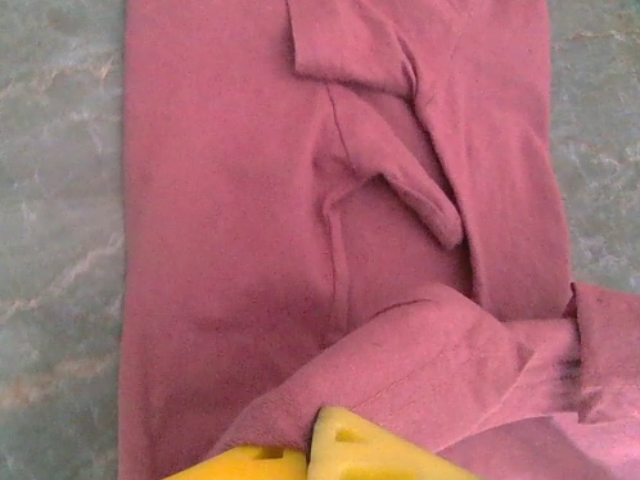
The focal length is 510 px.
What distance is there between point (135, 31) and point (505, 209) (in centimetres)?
20.2

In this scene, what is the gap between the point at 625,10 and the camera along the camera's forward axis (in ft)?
1.188

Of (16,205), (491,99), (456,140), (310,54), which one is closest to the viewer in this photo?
(16,205)

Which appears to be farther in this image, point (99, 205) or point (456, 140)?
point (456, 140)

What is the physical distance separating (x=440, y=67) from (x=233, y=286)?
15.3cm

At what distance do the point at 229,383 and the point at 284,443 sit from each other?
0.428 ft

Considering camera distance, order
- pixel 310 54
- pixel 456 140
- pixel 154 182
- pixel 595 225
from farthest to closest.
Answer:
pixel 595 225 → pixel 456 140 → pixel 310 54 → pixel 154 182

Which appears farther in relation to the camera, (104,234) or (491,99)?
(491,99)

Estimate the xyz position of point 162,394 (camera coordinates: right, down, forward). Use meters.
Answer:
(-0.061, 0.060, 0.193)

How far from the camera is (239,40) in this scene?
0.762 ft

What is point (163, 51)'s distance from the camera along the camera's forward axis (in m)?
0.216

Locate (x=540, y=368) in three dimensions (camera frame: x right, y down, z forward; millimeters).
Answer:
(80, 47, 185)

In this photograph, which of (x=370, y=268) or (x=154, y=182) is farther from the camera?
(x=370, y=268)

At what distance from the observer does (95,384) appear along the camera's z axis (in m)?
0.189

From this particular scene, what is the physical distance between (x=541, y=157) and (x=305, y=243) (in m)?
0.151

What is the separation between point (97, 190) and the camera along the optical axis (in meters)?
0.198

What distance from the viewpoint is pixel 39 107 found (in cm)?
19.3

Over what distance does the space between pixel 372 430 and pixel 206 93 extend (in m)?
0.179

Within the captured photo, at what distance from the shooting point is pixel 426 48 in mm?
256

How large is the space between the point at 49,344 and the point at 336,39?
0.179 meters

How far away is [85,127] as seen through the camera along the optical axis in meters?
0.199

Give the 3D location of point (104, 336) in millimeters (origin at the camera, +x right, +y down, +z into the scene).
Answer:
(-84, 38, 192)

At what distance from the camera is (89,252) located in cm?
19.4
